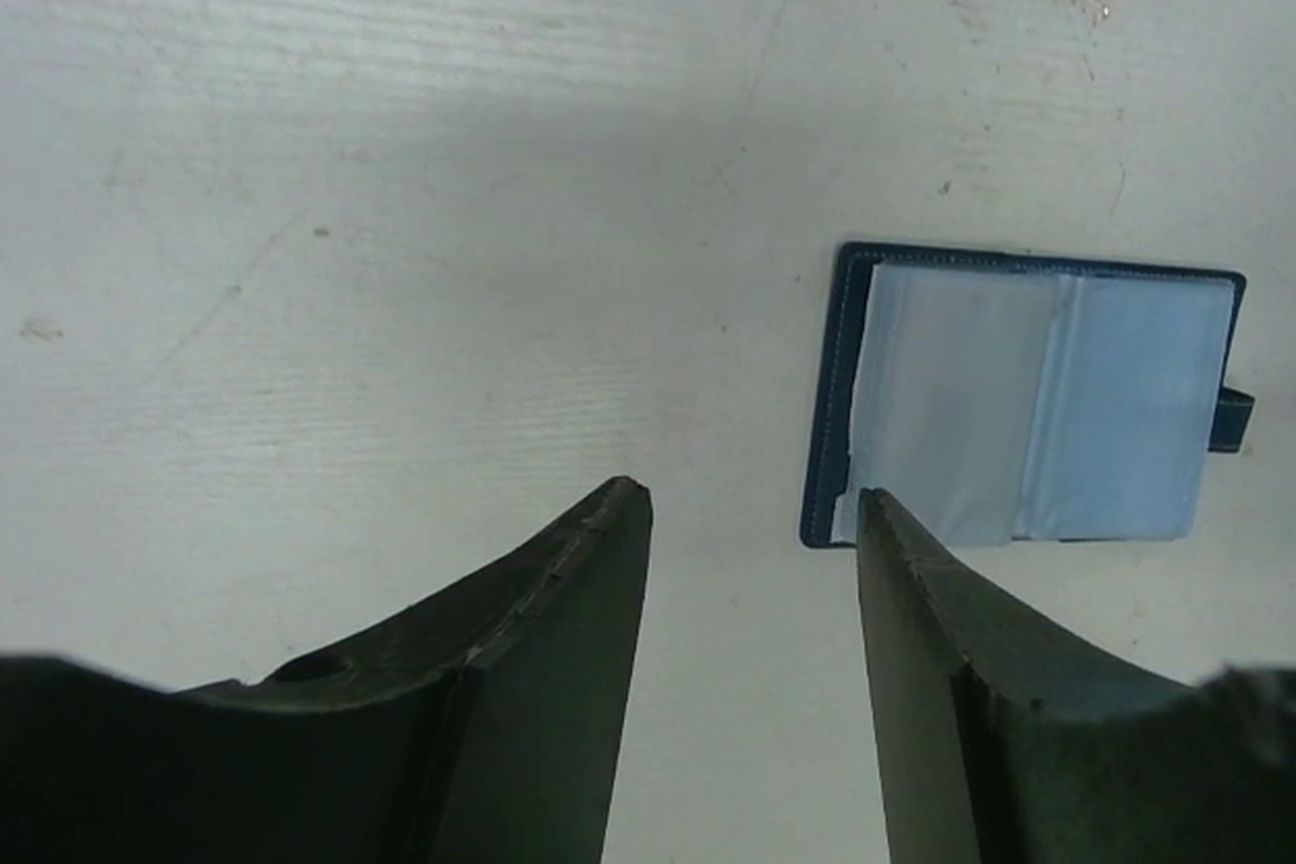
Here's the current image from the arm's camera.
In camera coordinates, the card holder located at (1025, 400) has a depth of 30.2 cm.
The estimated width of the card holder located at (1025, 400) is 9.8 cm.
